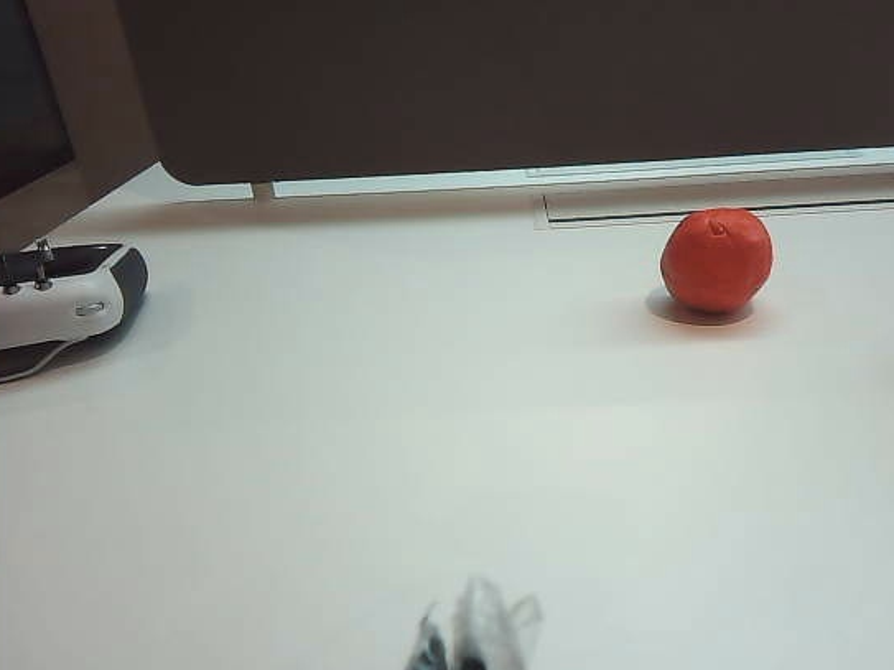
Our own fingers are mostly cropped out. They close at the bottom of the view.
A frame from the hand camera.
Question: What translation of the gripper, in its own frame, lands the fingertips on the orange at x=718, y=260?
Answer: 13.6cm right, 9.8cm down, 40.6cm forward

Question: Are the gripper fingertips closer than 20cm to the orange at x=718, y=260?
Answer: no

